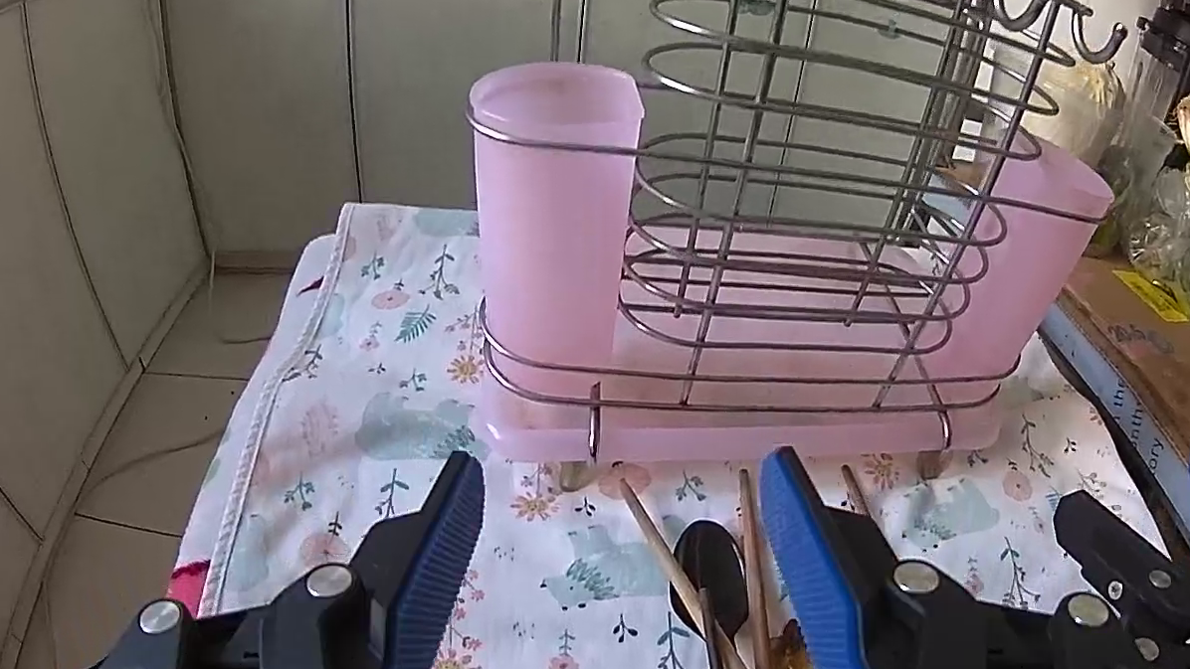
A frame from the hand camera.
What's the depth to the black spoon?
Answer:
The camera is 23.1 centimetres from the black spoon.
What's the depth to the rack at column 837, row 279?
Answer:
The camera is 35.1 centimetres from the rack at column 837, row 279.
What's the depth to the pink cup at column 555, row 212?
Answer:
The camera is 20.1 centimetres from the pink cup at column 555, row 212.
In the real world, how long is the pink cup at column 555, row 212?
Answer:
Looks like 11.6 centimetres.
